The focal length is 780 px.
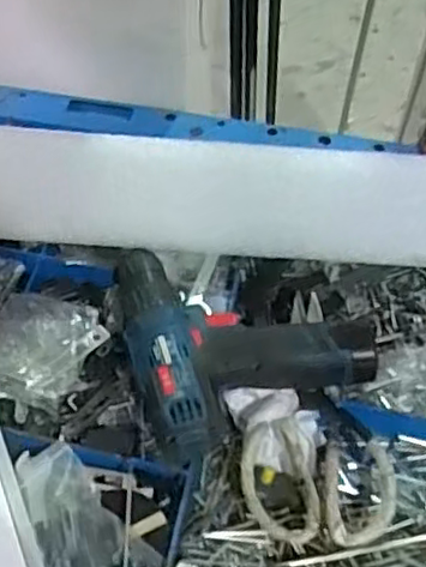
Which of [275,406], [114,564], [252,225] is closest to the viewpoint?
[114,564]

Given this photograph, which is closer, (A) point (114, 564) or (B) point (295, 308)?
(A) point (114, 564)

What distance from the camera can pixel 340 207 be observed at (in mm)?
662

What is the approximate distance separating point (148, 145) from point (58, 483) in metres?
0.272

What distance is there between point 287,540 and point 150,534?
3.79 inches

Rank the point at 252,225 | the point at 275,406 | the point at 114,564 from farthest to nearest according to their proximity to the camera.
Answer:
the point at 252,225 > the point at 275,406 > the point at 114,564

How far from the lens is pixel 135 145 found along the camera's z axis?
0.630 meters

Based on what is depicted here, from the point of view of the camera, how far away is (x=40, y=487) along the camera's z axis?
566 mm

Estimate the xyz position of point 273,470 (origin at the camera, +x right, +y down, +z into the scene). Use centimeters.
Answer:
(4.4, 13.9, 59.0)

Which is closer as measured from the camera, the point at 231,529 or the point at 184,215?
the point at 231,529

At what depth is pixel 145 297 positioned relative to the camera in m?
0.619

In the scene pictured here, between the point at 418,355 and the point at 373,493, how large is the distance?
12.5cm

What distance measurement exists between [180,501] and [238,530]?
0.047 metres

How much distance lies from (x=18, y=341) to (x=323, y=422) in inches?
9.87

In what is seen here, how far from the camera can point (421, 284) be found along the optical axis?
2.357 ft

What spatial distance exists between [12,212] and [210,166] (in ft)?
0.548

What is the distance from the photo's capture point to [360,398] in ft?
2.101

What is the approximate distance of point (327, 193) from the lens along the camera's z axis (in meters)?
0.655

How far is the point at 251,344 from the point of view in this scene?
0.587 m

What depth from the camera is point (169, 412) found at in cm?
55.7

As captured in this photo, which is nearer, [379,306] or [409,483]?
[409,483]

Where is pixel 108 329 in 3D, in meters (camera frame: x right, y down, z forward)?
(-0.091, 0.039, 0.677)

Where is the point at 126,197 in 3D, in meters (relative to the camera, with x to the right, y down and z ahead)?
(-0.071, -0.071, 0.637)
